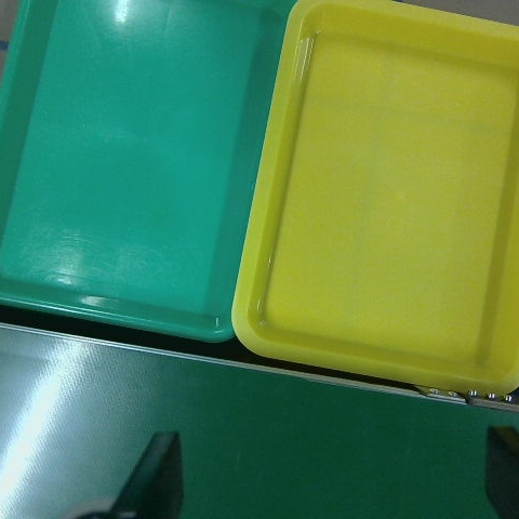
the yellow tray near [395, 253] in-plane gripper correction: Right by 0.08 metres / up by 0.03 metres.
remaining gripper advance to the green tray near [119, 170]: 0.31 metres.
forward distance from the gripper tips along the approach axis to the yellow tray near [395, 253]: 0.31 metres.
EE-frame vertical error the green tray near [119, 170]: Up by 0.11 metres.
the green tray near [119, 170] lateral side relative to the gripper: Left.
